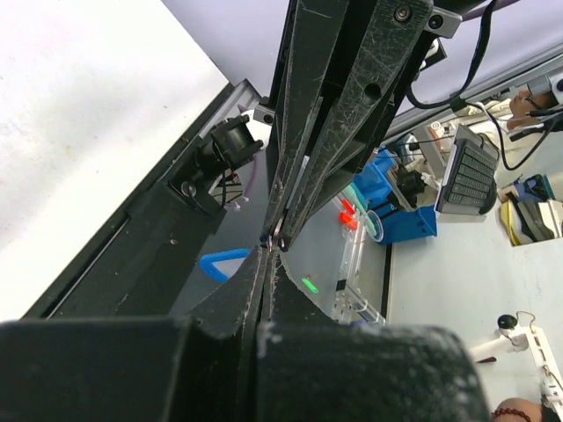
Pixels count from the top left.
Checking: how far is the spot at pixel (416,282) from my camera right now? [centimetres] 256.0
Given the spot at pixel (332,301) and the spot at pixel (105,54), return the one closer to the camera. spot at pixel (105,54)
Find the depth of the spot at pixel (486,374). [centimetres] 187.0
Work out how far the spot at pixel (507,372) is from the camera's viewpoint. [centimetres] 182.2
